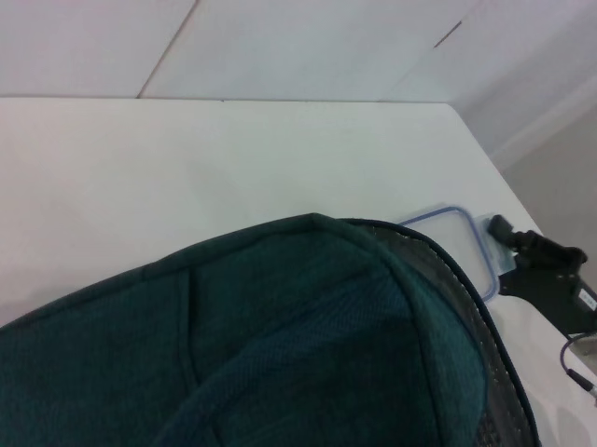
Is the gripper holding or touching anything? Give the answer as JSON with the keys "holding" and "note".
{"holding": null, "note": "The gripper's jaws can't be clearly made out in this view, so it isn't possible to tell whether it is holding or touching anything."}

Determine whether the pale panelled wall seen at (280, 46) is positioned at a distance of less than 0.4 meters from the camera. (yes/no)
No.

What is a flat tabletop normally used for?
Putting things on

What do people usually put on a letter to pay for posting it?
A postage stamp

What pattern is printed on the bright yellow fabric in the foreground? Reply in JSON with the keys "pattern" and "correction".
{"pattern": null, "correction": "The fabric in the foreground is dark green, not bright yellow, and it has no visible printed pattern."}

